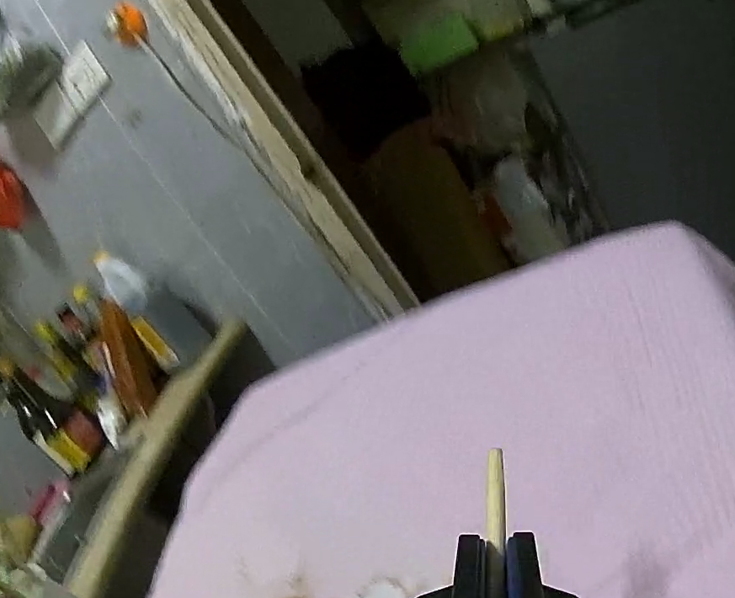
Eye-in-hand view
Depth comparison between the spot at x=458, y=144 and the pale chopstick at x=495, y=490: which is farther?
=> the spot at x=458, y=144
Depth comparison between the spot at x=184, y=151 and the spot at x=203, y=479: which is farther?
=> the spot at x=184, y=151
Depth comparison between the spot at x=321, y=586 and the spot at x=652, y=240: which is farther?
=> the spot at x=652, y=240
Depth comparison between the spot at x=116, y=325 and the spot at x=546, y=413: which is farther?
=> the spot at x=116, y=325
